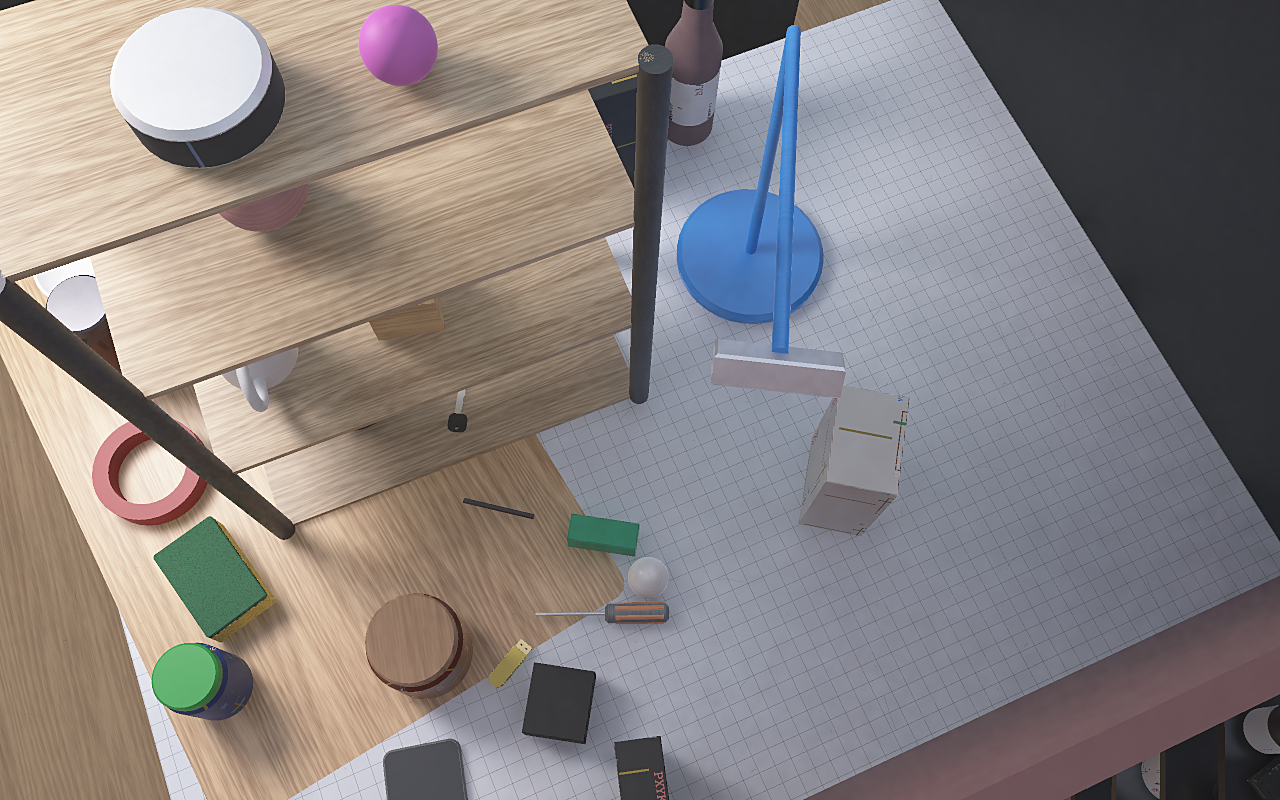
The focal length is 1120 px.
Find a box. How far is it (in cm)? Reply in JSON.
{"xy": [559, 703], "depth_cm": 102.5}
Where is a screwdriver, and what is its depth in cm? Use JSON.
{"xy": [626, 613], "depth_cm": 107.7}
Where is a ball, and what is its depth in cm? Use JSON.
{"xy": [398, 45], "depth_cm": 59.9}
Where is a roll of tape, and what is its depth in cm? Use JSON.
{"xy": [112, 491], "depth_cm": 110.3}
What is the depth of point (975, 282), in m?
1.225
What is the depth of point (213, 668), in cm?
97.5
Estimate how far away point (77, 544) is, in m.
2.010
